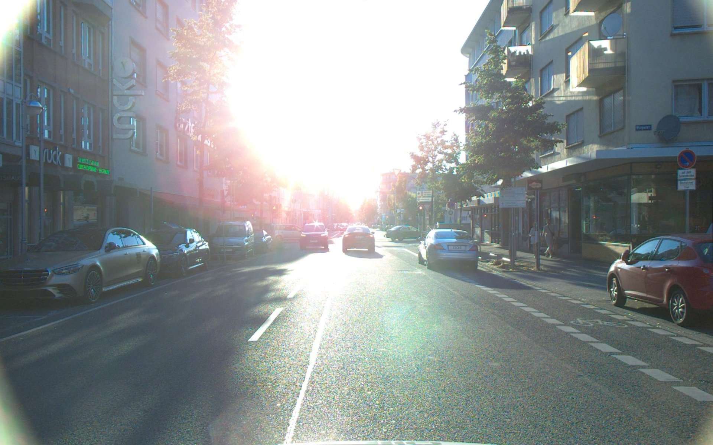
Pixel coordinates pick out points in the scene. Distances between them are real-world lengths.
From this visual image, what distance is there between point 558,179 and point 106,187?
819 inches

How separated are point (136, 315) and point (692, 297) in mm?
9178

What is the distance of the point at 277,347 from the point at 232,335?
1193 mm

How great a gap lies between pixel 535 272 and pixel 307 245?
21439 millimetres

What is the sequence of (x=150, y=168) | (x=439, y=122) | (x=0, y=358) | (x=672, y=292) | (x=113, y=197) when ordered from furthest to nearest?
(x=439, y=122), (x=150, y=168), (x=113, y=197), (x=672, y=292), (x=0, y=358)

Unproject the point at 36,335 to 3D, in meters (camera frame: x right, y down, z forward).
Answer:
(-4.68, 1.59, 8.60)

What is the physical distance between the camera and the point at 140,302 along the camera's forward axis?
1193 cm

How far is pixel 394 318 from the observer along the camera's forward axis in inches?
377

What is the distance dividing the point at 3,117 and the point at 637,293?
627 inches

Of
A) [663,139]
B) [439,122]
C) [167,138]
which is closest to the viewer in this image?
[663,139]

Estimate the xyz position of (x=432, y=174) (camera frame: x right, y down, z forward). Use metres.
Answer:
(5.22, -3.15, 44.66)

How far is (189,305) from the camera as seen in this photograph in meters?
11.5

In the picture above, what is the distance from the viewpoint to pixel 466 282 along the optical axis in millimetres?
16217

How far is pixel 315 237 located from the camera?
39.1 m

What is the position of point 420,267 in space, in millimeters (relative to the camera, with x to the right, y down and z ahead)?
(2058, 1660, 21231)

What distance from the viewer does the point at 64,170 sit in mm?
20027

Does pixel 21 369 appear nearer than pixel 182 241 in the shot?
Yes

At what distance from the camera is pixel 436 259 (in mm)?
21079

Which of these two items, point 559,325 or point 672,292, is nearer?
point 559,325

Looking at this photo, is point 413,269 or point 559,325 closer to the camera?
point 559,325

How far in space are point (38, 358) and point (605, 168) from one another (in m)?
22.2

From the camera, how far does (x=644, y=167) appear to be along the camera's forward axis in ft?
71.5

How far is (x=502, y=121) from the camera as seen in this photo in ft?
74.1
